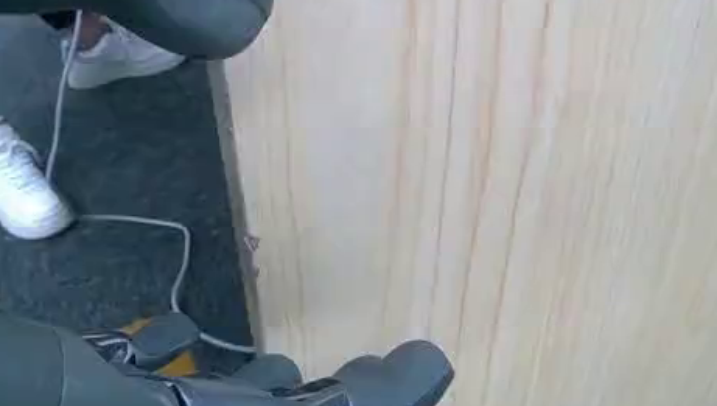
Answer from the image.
[request] What's nearer the camera in this picture, the pale wooden panel at pixel (622, 179) or the surface at (151, 161)? Tell me briefly.
[reply] the pale wooden panel at pixel (622, 179)
[request] What's the distance to the surface at (257, 182) from the camera position? Roughly is fine. Tell me briefly.
[reply] Estimated at 15 cm.
[request] In this image, is the surface at (300, 8) over 30 cm away from the camera?
[reply] No.
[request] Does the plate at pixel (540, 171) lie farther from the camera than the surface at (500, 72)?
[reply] I can't tell, because I don't see any plate.
